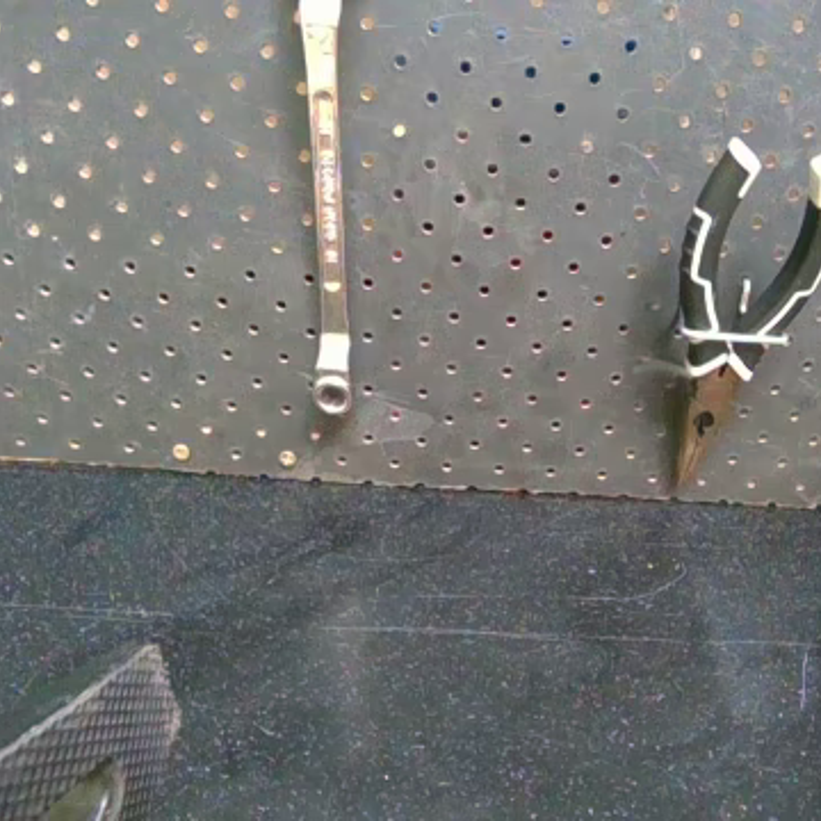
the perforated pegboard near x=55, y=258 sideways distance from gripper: 21 cm left.
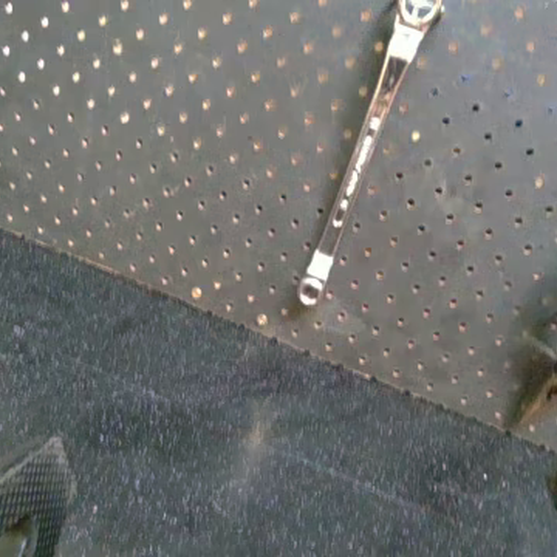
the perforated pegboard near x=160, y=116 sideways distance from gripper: 11 cm left.
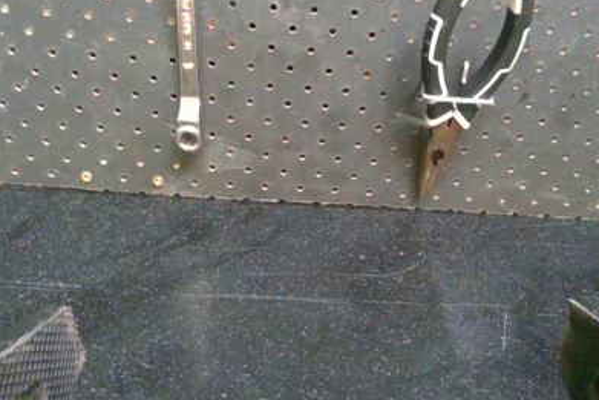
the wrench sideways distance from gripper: 9 cm left.
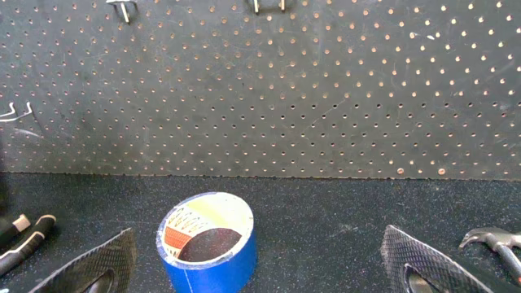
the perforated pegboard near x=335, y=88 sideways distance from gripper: 9 cm right.
